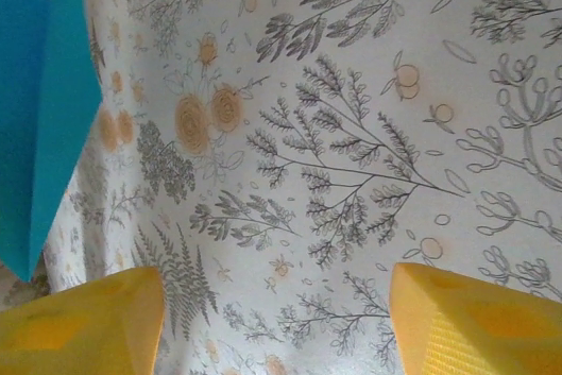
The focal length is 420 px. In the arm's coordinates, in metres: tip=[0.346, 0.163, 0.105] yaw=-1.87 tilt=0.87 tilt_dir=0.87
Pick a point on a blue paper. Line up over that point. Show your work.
Blue paper: at (15, 92)
Spot straight below the gripper: (457, 195)
Offset right in the image ≈ -0.211 m
Offset up in the image ≈ 0.037 m
Image right, in the arm's axes = (cos(yaw), sin(yaw)) = (cos(-1.87), sin(-1.87)) = (-0.295, -0.956)
Image up, in the arm's axes = (-sin(yaw), cos(yaw)) = (0.956, -0.295)
Move = offset right * image right + offset up * image up = -0.211 * (-0.295, -0.956) + 0.037 * (0.956, -0.295) = (0.098, 0.191) m
Goal = tip + move = (0.346, 0.163) + (0.098, 0.191) = (0.444, 0.354) m
Distance to move = sqrt(0.098^2 + 0.191^2) = 0.215 m
Lined up before the move (within 0.02 m)? 0.215 >= 0.02, so no
